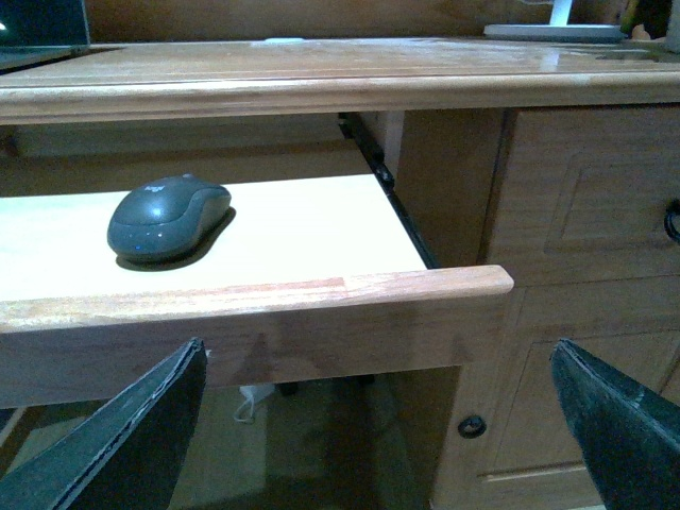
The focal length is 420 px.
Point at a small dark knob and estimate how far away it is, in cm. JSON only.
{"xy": [473, 425], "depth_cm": 60.3}
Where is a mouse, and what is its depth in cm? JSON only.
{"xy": [164, 218], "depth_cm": 24.1}
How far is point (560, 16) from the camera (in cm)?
75.3
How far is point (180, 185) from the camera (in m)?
0.265
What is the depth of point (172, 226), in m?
0.241
